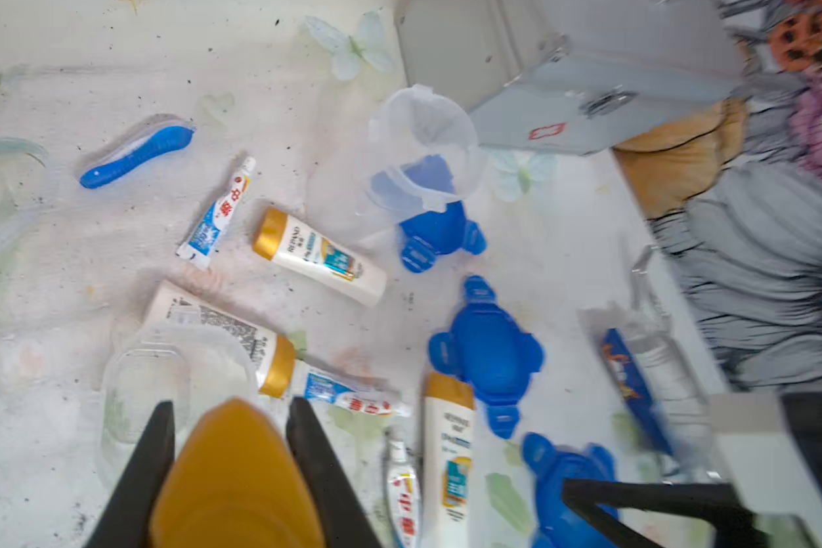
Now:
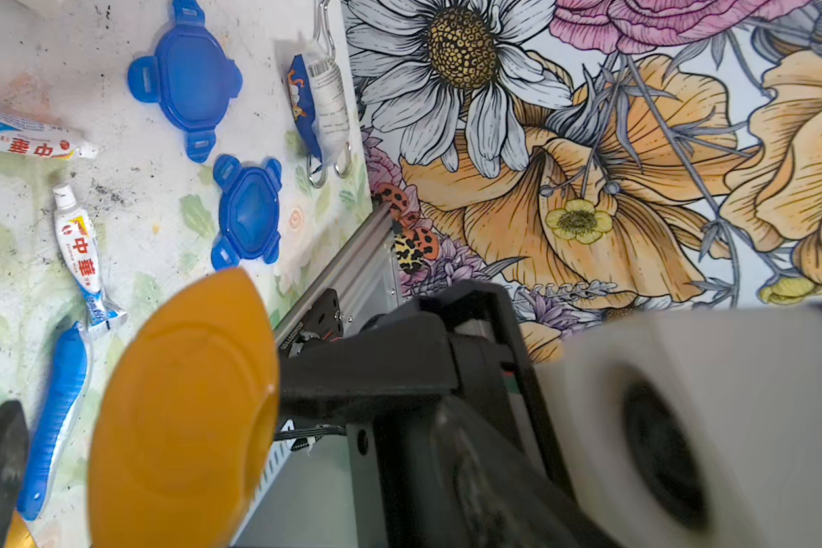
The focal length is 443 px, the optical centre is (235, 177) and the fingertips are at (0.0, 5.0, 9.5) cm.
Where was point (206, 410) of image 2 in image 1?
out of view
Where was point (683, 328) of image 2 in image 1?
out of view
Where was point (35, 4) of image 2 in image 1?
[362, 299]
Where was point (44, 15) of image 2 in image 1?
[368, 305]
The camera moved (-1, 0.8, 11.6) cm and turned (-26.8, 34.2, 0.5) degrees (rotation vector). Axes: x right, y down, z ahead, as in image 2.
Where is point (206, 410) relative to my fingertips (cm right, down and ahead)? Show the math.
In image 1: out of view, so can't triangulate
Estimated depth ≈ 6.6 cm
Right of the camera ≈ -0.4 cm
Down from the camera ≈ 3.3 cm
Offset = (right, down, depth) − fingertips = (-0.4, 3.3, 6.6) − (0.0, 5.0, 9.5) = (-0.4, -1.7, -2.9) cm
Between the fingers? no
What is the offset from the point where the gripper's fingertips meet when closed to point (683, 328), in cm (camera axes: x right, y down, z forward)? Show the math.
In image 1: out of view, so can't triangulate
Estimated depth ≈ 7.7 cm
Right of the camera = (x − centre x) × depth / focal length = (683 − 235) × 7.7 / 443 = 7.8 cm
Down from the camera = (y − centre y) × depth / focal length = (328 − 177) × 7.7 / 443 = 2.6 cm
Offset = (right, down, depth) − fingertips = (7.8, 2.6, 7.7) − (0.0, 5.0, 9.5) = (7.8, -2.4, -1.8) cm
Between the fingers? no
